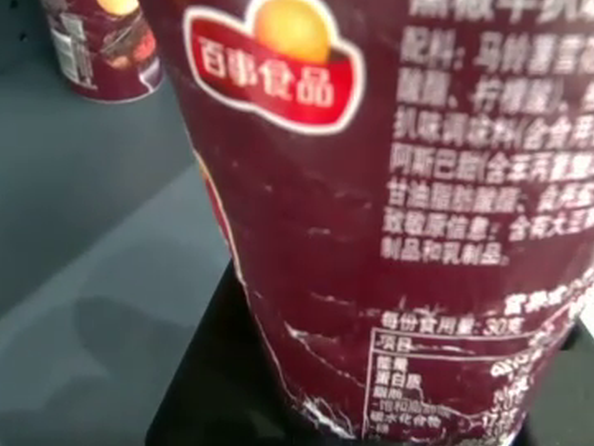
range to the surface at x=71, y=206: 12.3 inches
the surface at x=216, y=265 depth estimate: 11.8 inches
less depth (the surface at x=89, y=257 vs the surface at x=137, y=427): the surface at x=137, y=427
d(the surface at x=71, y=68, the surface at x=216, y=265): 6.5 inches
